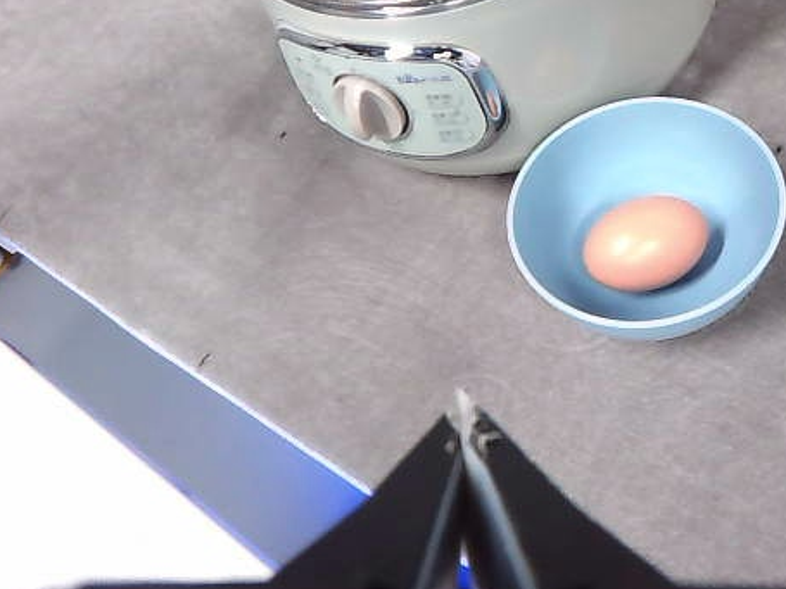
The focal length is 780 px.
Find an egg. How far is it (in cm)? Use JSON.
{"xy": [646, 240], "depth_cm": 35.5}
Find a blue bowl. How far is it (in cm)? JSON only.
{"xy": [631, 149], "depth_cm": 38.6}
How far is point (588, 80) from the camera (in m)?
0.367
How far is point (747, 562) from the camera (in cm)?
31.7
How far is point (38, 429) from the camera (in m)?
0.450
